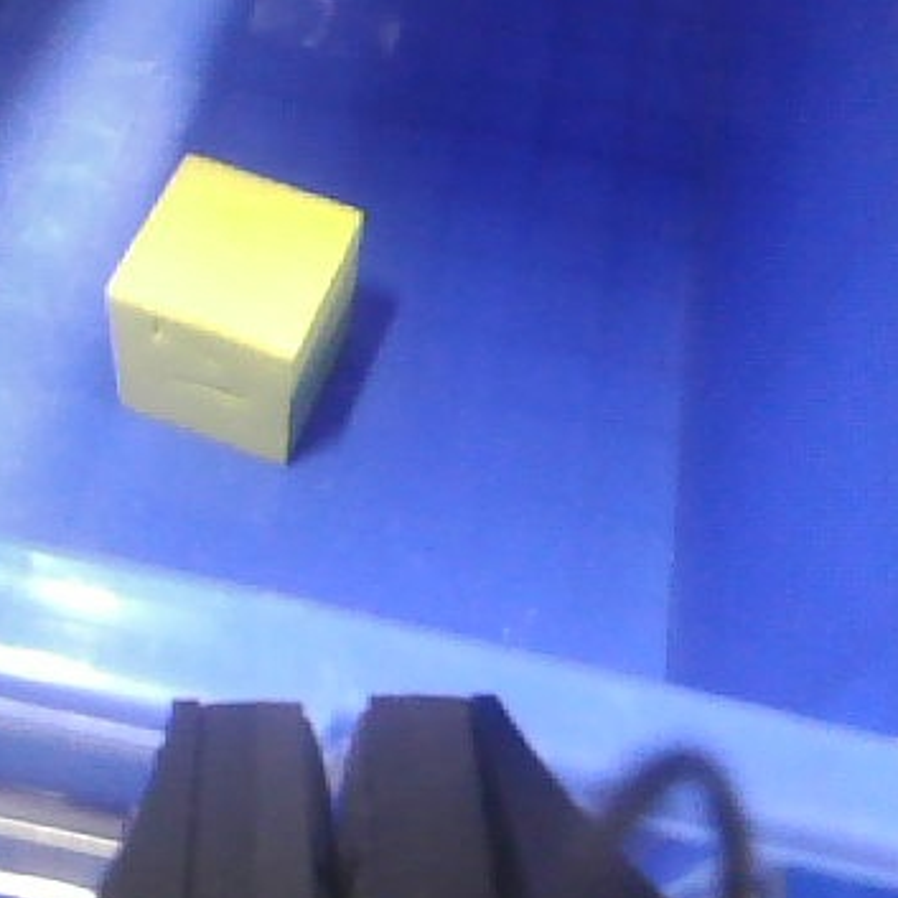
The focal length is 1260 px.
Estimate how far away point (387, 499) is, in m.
0.395
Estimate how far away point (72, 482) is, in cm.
38.9
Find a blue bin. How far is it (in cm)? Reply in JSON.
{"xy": [675, 459], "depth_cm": 41.4}
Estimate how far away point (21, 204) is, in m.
0.451
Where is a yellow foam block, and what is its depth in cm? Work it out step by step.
Pixel: (232, 283)
Endpoints: (182, 427), (273, 181)
Size in pixels = √((273 − 182)² + (427 − 181)²) = 262 px
Physical size ≈ 8.2 cm
Depth = focal length × physical size ÷ size in pixels = 1260 × 8.2 ÷ 262 = 39.4 cm
